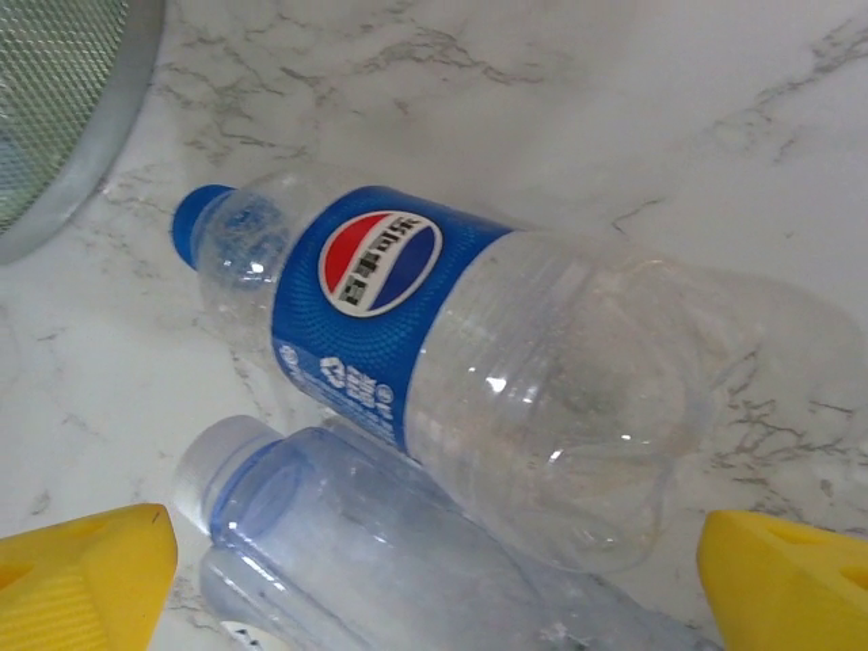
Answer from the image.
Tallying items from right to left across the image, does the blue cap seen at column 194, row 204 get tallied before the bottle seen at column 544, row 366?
No.

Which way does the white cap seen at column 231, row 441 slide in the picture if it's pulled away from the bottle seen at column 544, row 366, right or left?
Left.

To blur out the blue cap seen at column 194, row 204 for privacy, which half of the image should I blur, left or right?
Left.

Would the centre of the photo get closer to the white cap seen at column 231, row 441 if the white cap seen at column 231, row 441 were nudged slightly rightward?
Yes.

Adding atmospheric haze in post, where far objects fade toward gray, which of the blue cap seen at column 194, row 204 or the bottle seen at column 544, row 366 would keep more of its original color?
The bottle.

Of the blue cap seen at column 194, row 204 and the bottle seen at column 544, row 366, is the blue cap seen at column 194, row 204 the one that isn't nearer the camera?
Yes.

